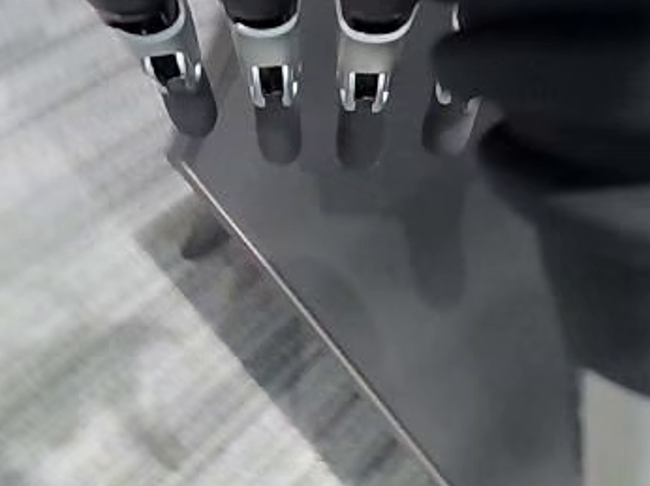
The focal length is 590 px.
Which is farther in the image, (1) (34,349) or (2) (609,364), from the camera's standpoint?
(1) (34,349)

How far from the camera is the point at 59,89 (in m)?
0.63

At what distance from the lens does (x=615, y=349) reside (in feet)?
0.20

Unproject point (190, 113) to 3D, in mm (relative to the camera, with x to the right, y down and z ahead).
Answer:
(-38, -36, 164)

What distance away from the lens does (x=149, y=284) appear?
0.62m

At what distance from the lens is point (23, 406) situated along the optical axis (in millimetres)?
562

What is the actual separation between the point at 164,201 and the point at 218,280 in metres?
0.10

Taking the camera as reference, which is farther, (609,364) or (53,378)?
(53,378)

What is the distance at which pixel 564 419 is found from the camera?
0.995 ft

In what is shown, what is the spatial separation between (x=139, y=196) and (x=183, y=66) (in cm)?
51.5

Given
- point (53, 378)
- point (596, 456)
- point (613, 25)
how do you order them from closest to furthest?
point (613, 25) → point (596, 456) → point (53, 378)

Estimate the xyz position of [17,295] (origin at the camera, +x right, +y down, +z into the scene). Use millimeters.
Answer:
(-302, 52, 580)

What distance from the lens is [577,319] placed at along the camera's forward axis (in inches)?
2.48

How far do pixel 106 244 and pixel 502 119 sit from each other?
1.981ft

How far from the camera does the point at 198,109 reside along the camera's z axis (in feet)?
0.54

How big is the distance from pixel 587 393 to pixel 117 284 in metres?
0.59

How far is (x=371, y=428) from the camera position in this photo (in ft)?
2.17

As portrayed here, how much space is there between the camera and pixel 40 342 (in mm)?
577

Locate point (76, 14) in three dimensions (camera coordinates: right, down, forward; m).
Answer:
(-0.277, -0.254, 0.655)

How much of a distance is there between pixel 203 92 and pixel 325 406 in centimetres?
53.9

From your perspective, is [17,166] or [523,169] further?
[17,166]

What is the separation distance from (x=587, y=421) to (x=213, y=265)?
589 mm

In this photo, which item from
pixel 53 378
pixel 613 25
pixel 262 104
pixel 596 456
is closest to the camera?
pixel 613 25
